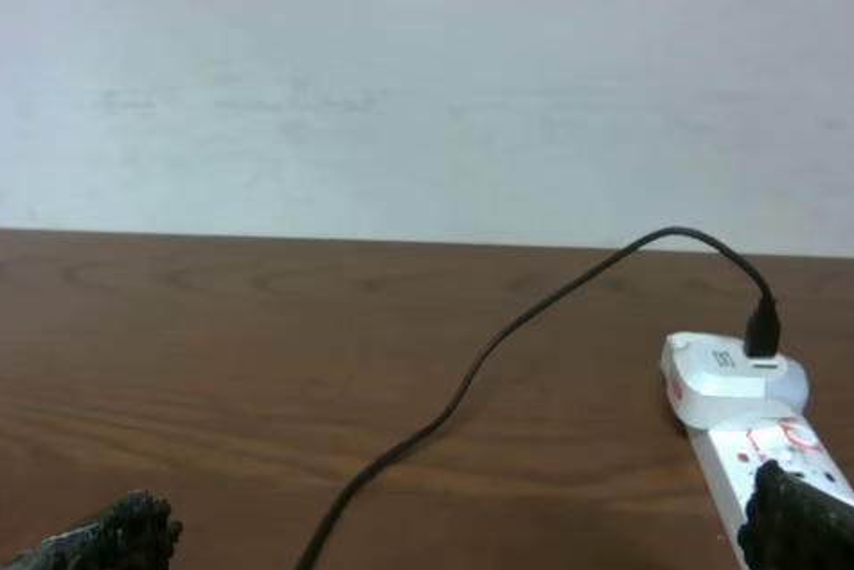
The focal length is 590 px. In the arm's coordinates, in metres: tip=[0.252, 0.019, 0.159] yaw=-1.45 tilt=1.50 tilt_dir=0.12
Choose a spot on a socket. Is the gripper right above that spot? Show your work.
Socket: pixel (732, 387)
Spot straight below the gripper: below the picture
Gap right in the picture ≈ 0.156 m
Gap up in the picture ≈ 0.193 m
Picture right, in the arm's axes = (cos(yaw), sin(yaw)) = (cos(-1.45), sin(-1.45)) = (0.121, -0.993)
Picture up, in the arm's axes = (-sin(yaw), cos(yaw)) = (0.993, 0.121)
Move = gap right × picture right + gap up × picture up = 0.156 × (0.121, -0.993) + 0.193 × (0.993, 0.121) = (0.211, -0.132) m
Target = tip + move = (0.252, 0.019) + (0.211, -0.132) = (0.463, -0.113) m
Distance to move = √(0.211² + (-0.132)²) = 0.249 m
Lined up (within 0.02 m)? 0.249 ≥ 0.02, so no
